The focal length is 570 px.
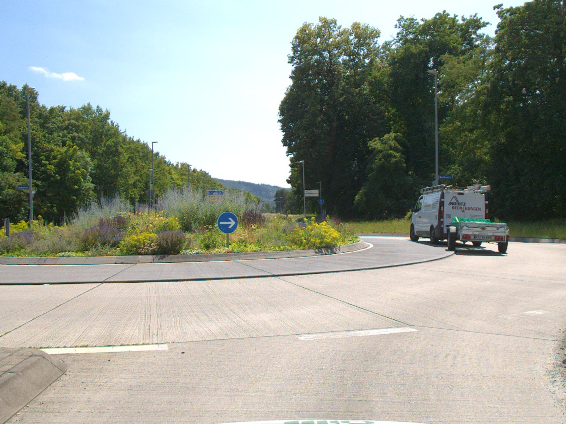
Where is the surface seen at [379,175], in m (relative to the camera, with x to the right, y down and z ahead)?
(9.27, -3.34, 54.82)

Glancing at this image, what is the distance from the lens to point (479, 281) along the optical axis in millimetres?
11129

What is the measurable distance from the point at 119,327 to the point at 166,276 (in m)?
4.40

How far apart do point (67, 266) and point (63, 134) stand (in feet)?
193

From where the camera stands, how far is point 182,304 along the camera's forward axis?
907 centimetres

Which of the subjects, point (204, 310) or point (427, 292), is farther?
point (427, 292)

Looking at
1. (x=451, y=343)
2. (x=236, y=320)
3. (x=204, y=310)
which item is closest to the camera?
(x=451, y=343)

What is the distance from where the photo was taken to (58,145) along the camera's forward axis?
65.4m

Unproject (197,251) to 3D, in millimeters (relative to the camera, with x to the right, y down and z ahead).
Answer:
(-2199, 973, 14863)

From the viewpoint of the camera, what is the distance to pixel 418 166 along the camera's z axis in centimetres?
6154

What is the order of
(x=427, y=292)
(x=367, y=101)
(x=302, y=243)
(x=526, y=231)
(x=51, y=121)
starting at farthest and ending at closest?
1. (x=51, y=121)
2. (x=367, y=101)
3. (x=526, y=231)
4. (x=302, y=243)
5. (x=427, y=292)

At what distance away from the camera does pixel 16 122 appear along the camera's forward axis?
60.7 meters

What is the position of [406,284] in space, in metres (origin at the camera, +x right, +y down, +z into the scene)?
(2.35, 1.32, 10.80)

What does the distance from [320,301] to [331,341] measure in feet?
8.53

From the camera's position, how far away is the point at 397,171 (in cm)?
5481

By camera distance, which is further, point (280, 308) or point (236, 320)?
point (280, 308)

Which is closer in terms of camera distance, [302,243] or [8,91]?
[302,243]

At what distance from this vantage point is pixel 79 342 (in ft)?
21.8

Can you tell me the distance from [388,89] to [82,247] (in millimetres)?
50969

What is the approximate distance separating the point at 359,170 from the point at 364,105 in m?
6.80

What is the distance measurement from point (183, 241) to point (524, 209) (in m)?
31.0

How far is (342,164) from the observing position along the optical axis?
205 feet

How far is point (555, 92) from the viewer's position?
36260 millimetres
